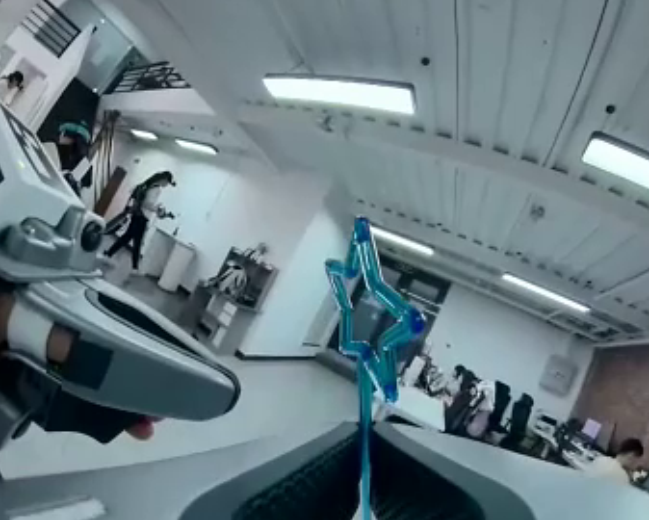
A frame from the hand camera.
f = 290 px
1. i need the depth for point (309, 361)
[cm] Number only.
526
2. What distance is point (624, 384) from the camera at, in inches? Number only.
97
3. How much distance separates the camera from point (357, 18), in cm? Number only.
157
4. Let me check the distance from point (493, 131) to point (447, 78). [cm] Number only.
54
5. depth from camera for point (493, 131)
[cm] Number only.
182
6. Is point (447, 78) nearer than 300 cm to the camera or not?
yes
